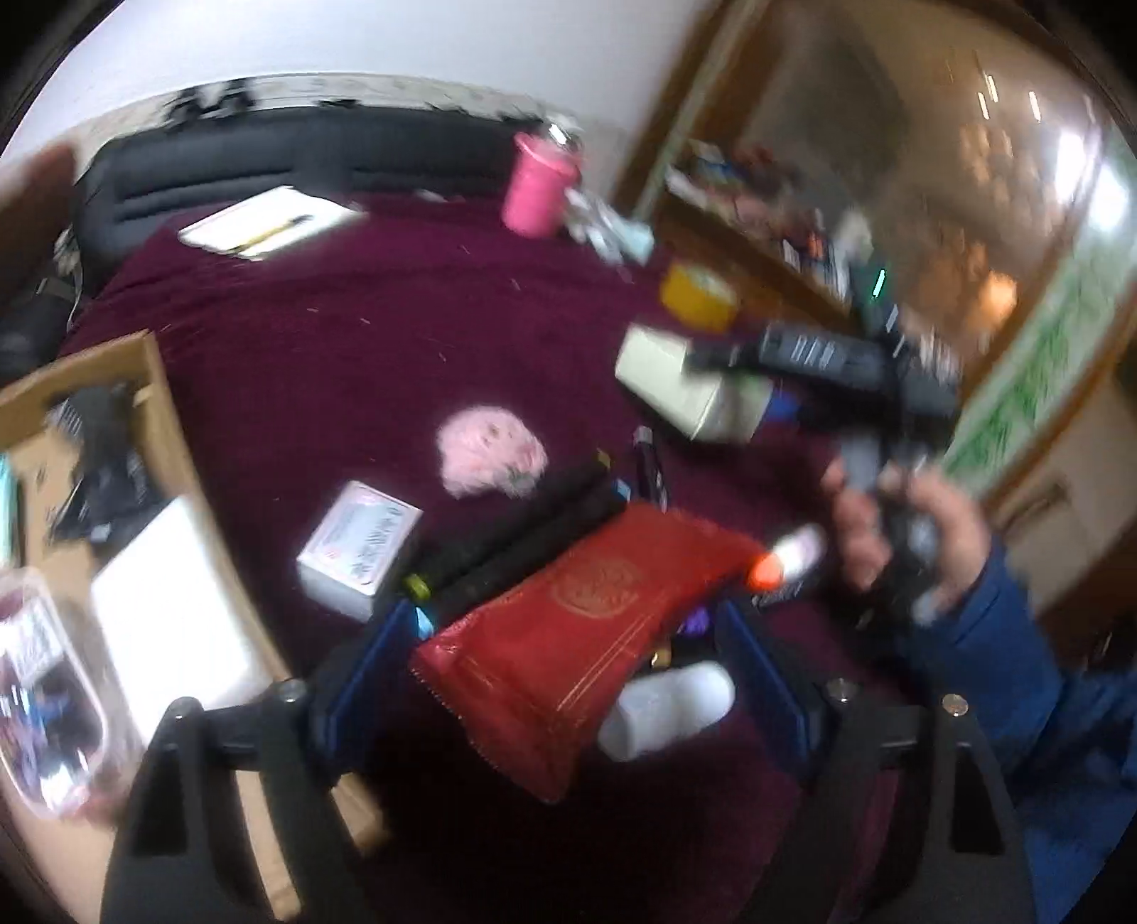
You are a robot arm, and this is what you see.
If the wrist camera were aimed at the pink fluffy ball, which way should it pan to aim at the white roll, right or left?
right
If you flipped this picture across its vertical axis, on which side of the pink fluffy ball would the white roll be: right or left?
left
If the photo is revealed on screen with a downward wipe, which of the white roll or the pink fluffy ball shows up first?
the pink fluffy ball
